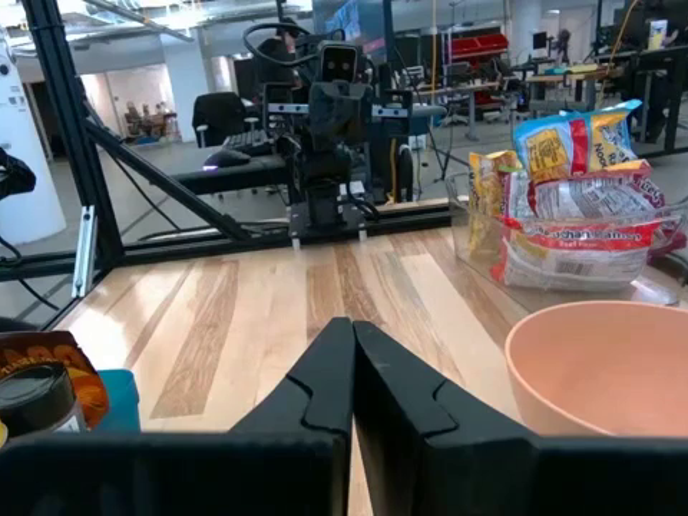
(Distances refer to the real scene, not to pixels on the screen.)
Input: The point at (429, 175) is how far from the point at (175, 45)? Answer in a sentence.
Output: The distance separating the point at (175, 45) and the point at (429, 175) is roughly 292.2 centimetres.
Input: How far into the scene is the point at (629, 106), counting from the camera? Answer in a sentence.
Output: Looking through the camera, the point at (629, 106) is about 49.1 centimetres away.
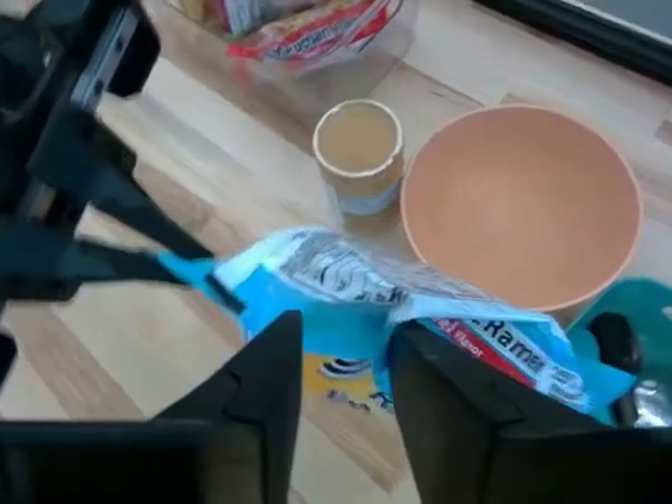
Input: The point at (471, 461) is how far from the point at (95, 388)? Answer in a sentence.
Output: The distance separating the point at (95, 388) and the point at (471, 461) is roughly 39.5 centimetres.
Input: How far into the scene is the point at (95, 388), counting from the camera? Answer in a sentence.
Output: Looking through the camera, the point at (95, 388) is about 37.6 centimetres away.
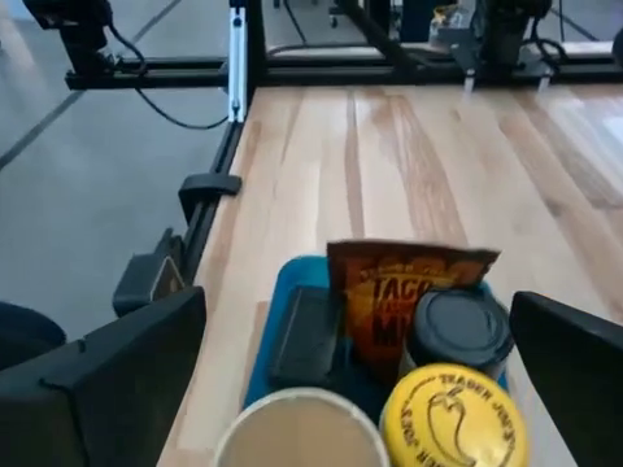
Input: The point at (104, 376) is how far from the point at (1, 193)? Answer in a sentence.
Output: The distance separating the point at (1, 193) and the point at (104, 376) is roughly 228.3 centimetres.
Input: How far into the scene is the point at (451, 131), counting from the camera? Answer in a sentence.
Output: Looking through the camera, the point at (451, 131) is about 51.5 centimetres away.
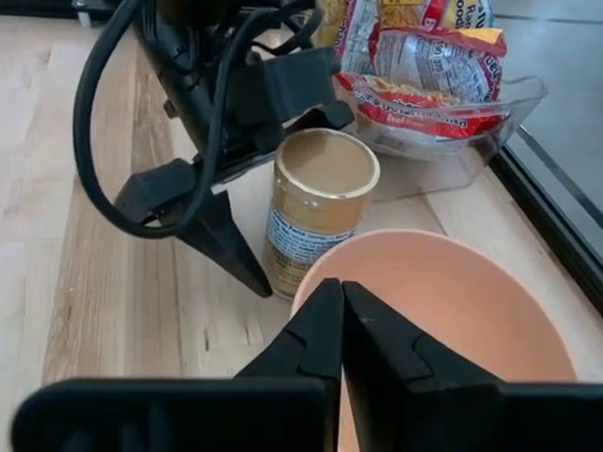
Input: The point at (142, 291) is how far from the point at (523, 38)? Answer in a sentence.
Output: The distance separating the point at (523, 38) and the point at (142, 291) is roughly 371.5 centimetres.
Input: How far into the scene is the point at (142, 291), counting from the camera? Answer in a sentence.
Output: Looking through the camera, the point at (142, 291) is about 28.0 centimetres away.
